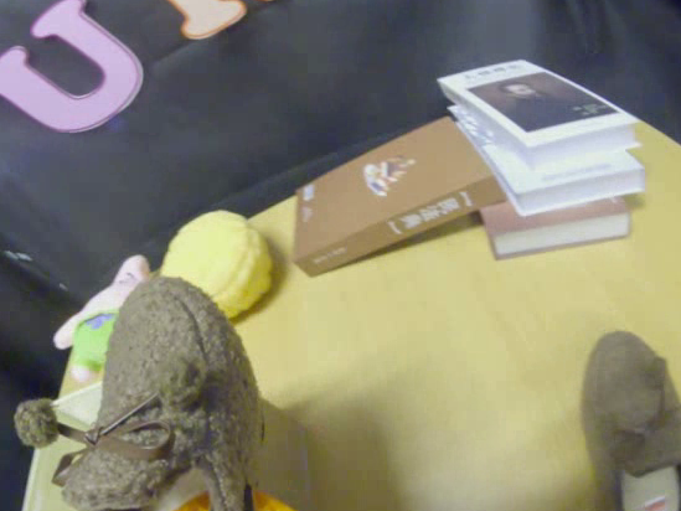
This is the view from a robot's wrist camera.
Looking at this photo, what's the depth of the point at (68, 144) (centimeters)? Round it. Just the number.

69

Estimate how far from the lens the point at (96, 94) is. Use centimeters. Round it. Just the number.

65

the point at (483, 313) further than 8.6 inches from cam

yes

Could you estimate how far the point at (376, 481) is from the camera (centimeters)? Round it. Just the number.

30

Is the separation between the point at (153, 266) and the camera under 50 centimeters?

no

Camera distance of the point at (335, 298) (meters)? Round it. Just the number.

0.49

